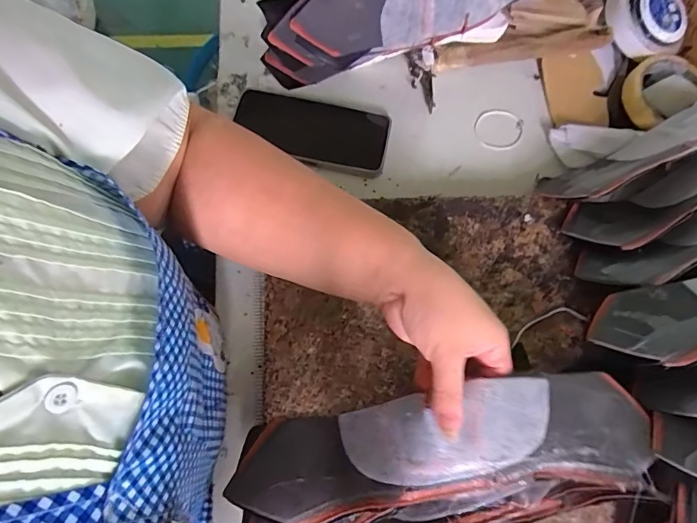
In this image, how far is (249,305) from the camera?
0.428 metres

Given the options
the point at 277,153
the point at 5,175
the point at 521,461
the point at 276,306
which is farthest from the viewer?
the point at 276,306

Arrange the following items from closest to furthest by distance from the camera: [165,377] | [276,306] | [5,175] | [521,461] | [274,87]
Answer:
1. [5,175]
2. [165,377]
3. [521,461]
4. [276,306]
5. [274,87]

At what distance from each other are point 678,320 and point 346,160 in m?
0.319

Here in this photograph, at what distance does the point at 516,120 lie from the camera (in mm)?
519

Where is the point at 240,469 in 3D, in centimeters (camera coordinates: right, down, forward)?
(-8.1, 15.6, 34.4)

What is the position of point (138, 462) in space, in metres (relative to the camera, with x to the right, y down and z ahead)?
(-0.102, 0.097, 0.222)

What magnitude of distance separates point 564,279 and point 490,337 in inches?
6.08

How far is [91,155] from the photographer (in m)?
0.257

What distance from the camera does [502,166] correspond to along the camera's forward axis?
49.7 cm

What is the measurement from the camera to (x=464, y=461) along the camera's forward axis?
1.004 ft

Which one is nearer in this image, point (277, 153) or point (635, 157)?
point (277, 153)

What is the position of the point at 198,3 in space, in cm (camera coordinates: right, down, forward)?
(-47.5, -81.8, 145.7)

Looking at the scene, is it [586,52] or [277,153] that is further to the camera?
[586,52]

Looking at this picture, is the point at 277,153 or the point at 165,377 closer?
the point at 165,377

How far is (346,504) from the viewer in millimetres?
332

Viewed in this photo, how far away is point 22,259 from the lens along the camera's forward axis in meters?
0.201

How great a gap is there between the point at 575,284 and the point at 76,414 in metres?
0.397

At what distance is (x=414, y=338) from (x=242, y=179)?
164mm

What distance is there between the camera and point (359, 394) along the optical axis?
0.379 metres

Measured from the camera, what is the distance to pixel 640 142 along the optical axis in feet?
1.476

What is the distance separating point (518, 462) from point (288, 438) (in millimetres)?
169

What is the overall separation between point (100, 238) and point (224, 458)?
23.4 cm
